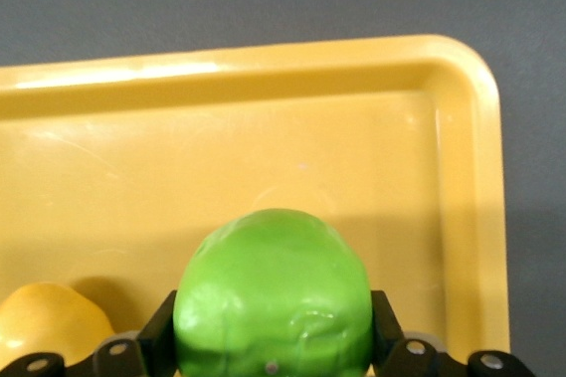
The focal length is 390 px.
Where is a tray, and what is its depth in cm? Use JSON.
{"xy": [111, 161], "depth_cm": 23.0}
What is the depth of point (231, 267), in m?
0.121
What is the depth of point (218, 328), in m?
0.114
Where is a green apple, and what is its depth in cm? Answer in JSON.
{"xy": [274, 308], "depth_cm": 11.4}
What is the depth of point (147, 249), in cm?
23.2
